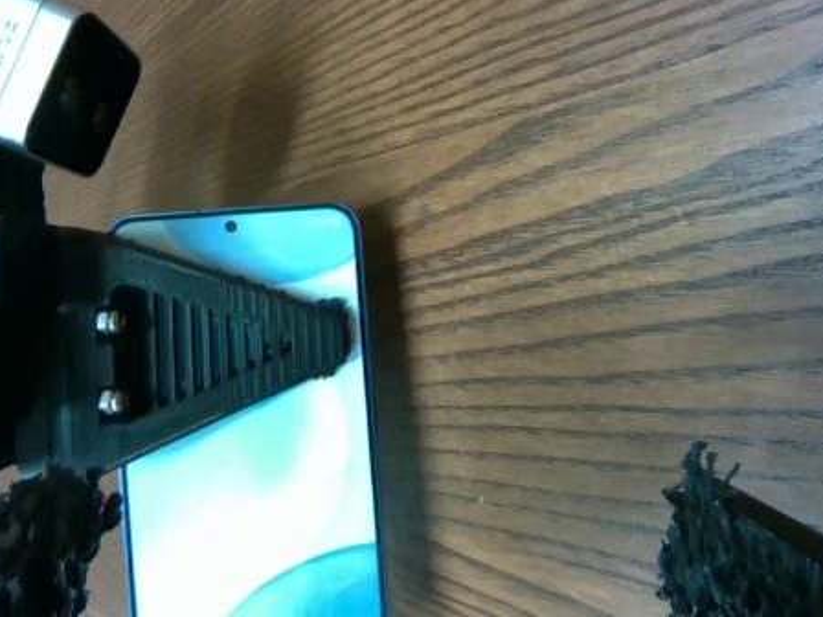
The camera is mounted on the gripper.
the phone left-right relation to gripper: Left.
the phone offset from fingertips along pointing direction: 57 mm.
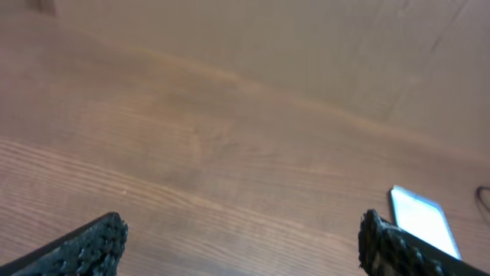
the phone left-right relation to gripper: Right.
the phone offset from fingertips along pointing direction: 182 mm.
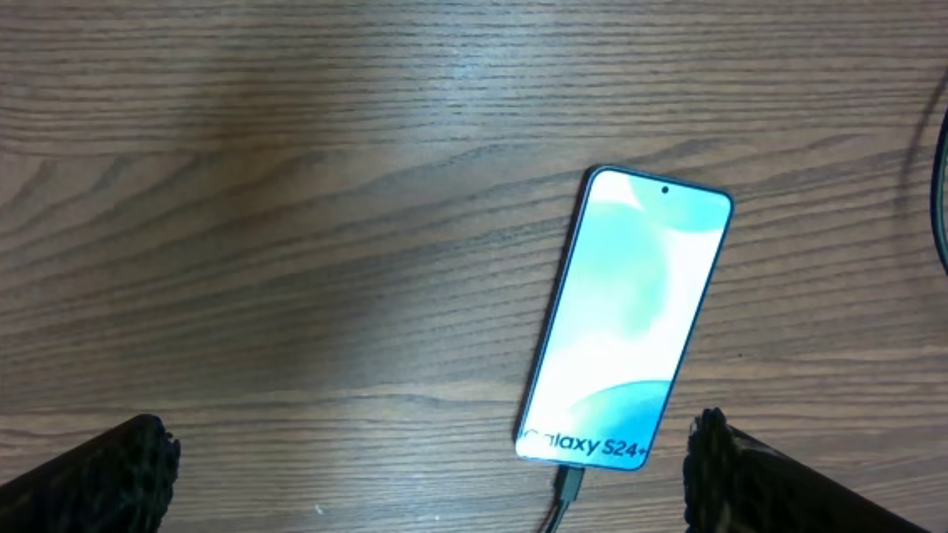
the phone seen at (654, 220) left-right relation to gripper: Right.
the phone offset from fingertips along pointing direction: 171 mm.
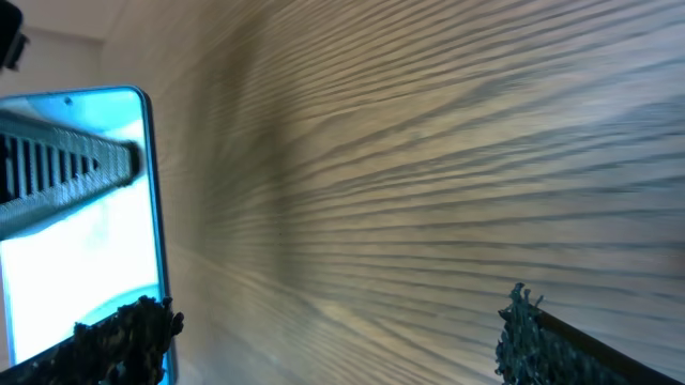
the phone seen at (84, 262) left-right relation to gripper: Left.
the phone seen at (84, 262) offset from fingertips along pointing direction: 69 mm.
